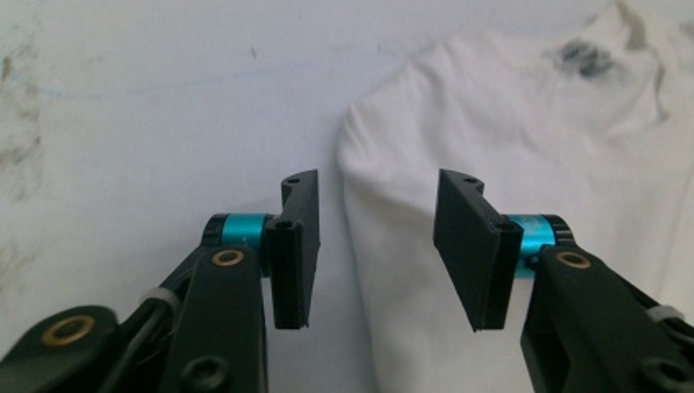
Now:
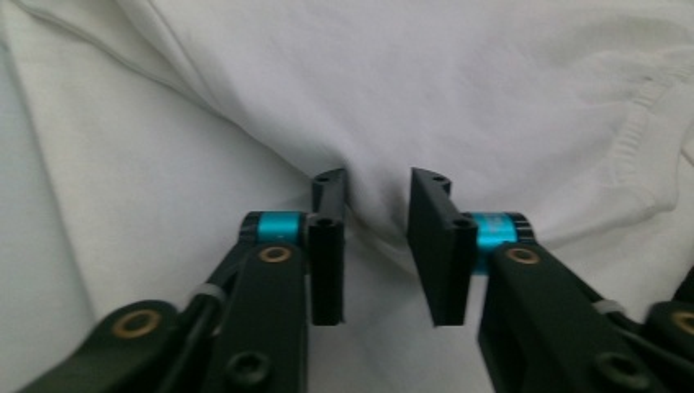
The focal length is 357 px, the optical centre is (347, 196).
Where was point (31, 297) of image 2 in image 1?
out of view
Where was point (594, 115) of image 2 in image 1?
out of view
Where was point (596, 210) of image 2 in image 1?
out of view
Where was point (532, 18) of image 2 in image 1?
out of view
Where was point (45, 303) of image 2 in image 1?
out of view
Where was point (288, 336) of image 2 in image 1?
on the gripper
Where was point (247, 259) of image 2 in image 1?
on the gripper
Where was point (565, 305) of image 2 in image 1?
on the gripper
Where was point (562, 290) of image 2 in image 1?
on the gripper
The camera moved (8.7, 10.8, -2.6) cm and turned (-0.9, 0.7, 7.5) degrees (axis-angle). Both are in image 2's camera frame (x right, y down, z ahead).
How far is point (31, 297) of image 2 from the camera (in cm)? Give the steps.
Same point in image 1: out of view, so can't triangulate
Estimated depth ~ 9.6 cm
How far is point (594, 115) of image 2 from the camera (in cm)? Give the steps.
Same point in image 1: out of view, so can't triangulate
Estimated depth ~ 17.7 cm
